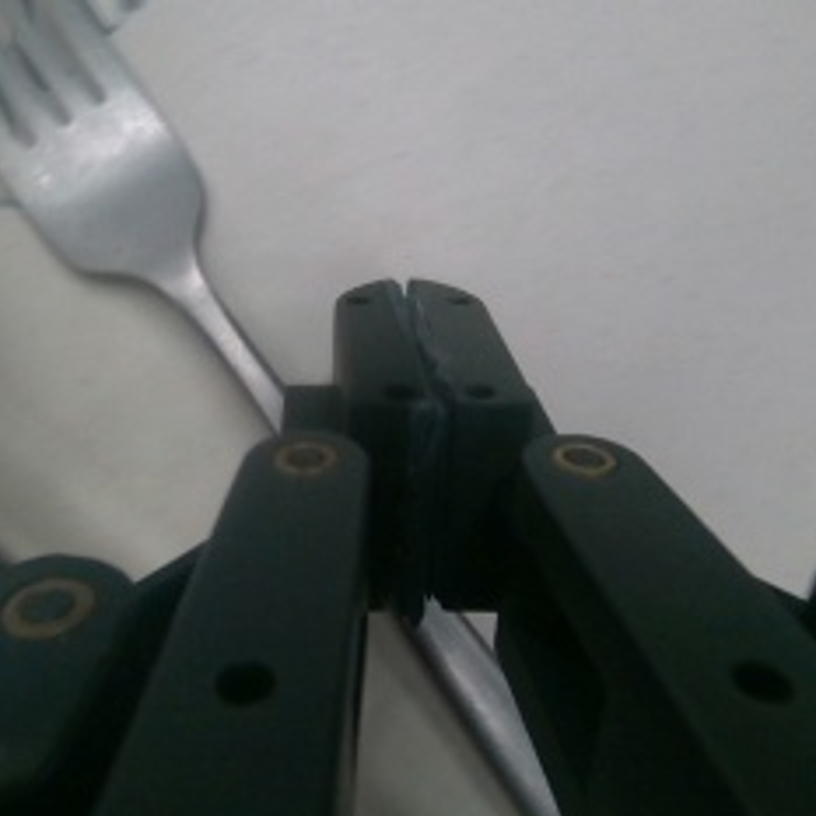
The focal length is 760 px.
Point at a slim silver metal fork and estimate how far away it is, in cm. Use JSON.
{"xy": [54, 110], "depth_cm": 11.2}
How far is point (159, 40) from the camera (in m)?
0.115
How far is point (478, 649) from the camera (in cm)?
11.2
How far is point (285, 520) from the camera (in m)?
0.070
